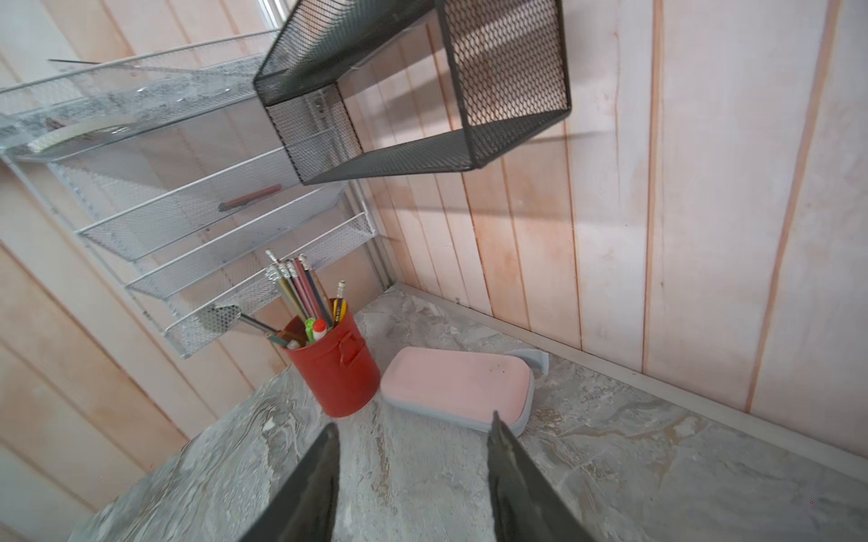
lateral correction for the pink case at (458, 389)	Right
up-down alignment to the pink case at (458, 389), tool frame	Down by 6.6 inches
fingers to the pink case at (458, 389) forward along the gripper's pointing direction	6.9 inches
